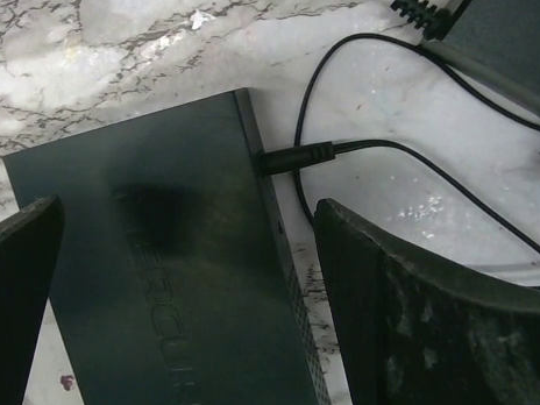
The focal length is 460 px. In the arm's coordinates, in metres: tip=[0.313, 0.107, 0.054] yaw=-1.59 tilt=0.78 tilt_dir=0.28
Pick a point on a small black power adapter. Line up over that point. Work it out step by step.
Small black power adapter: pixel (507, 28)
Going straight down, the gripper lands at: (200, 200)
Error right in the picture ≈ 0.091 m
Error up in the picture ≈ 0.055 m
Picture right, in the arm's axes = (cos(yaw), sin(yaw)) = (cos(-1.59), sin(-1.59)) = (-0.019, -1.000)
Picture up, in the arm's axes = (-sin(yaw), cos(yaw)) = (1.000, -0.019)
Move = error right × picture right + error up × picture up = 0.091 × (-0.019, -1.000) + 0.055 × (1.000, -0.019) = (0.053, -0.092) m
New position = tip + move = (0.313, 0.107) + (0.053, -0.092) = (0.366, 0.015) m
Length of the move = √(0.053² + (-0.092)²) = 0.106 m
Already lined up (within 0.02 m)? 0.106 ≥ 0.02, so no
